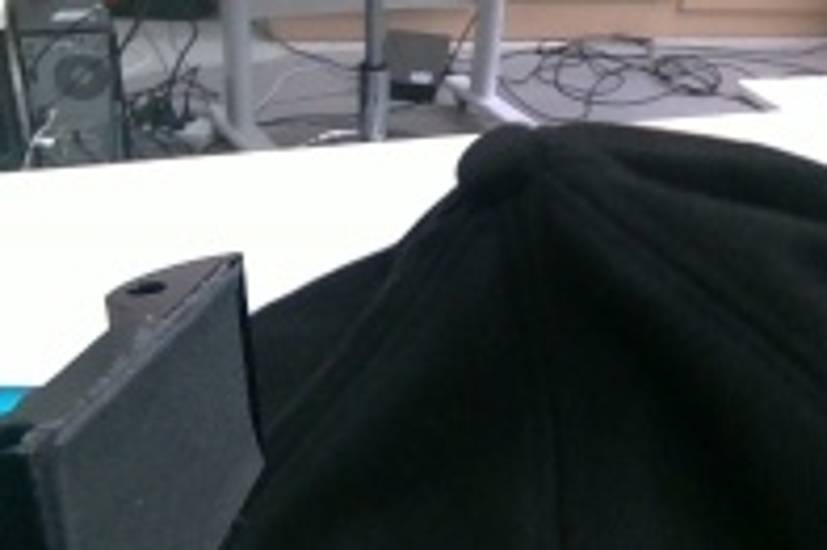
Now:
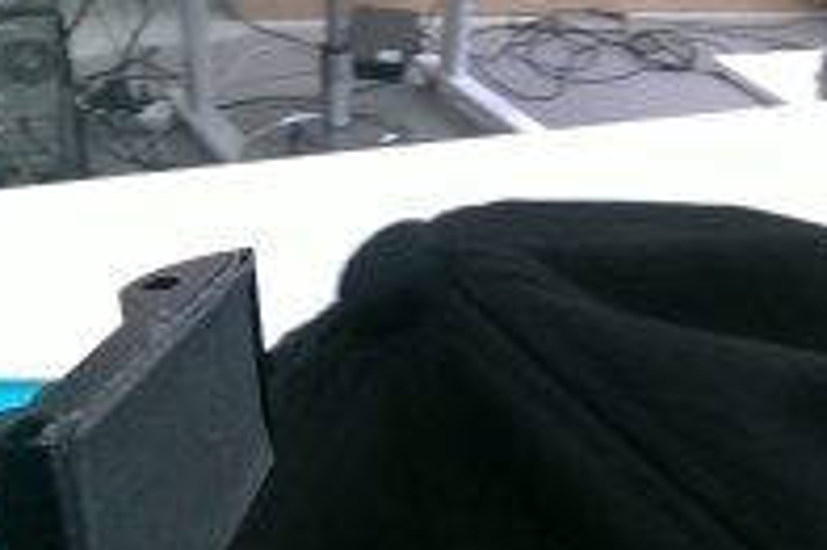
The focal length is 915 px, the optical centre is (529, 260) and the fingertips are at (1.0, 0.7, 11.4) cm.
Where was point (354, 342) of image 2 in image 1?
[472, 208]
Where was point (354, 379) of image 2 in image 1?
[474, 242]
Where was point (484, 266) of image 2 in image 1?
[574, 158]
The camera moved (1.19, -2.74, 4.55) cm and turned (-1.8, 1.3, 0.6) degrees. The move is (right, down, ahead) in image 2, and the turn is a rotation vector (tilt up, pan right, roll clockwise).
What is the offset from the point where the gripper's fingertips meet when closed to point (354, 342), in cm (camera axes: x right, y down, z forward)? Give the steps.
Same point in image 1: (472, 208)
Lens distortion: small
Corrected for the turn = (472, 208) rotated by (1.8, -1.3, -0.6) degrees = (450, 180)
Disparity in y = 180 - 342 = -162 px
Pixels from centre = 180 - 260 = -80 px
Depth = (focal length * move down - pixels from centre * move ahead) / disparity = (915 * (-2.74) - (-80) * 4.55) / (-162) = (-2507.1 - (-364)) / (-162) = -2143.1 / (-162) = 13.2 cm
Right of the camera = (x - centre x) * depth / focal length = (354 - 529) * 13.2 / 915 = -2.5 cm
Down from the camera = (y - centre y) * depth / focal length = (342 - 260) * 13.2 / 915 = 1.2 cm
Offset = (right, down, depth) - fingertips = (-2.5, 1.2, 13.2) - (1.0, 0.7, 11.4) = (-3.5, 0.5, 1.8) cm
Between the fingers? no
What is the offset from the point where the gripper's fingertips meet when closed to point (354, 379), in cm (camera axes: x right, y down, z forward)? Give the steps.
Same point in image 1: (474, 242)
Lens distortion: small
Corrected for the turn = (474, 242) rotated by (1.8, -1.3, -0.6) degrees = (453, 214)
Disparity in y = 214 - 379 = -165 px
Pixels from centre = 214 - 260 = -46 px
Depth = (focal length * move down - pixels from centre * move ahead) / disparity = (915 * (-2.74) - (-46) * 4.55) / (-165) = (-2507.1 - (-209.3)) / (-165) = -2297.8 / (-165) = 13.9 cm
Right of the camera = (x - centre x) * depth / focal length = (354 - 529) * 13.9 / 915 = -2.7 cm
Down from the camera = (y - centre y) * depth / focal length = (379 - 260) * 13.9 / 915 = 1.8 cm
Offset = (right, down, depth) - fingertips = (-2.7, 1.8, 13.9) - (1.0, 0.7, 11.4) = (-3.7, 1.1, 2.5) cm
Between the fingers? no
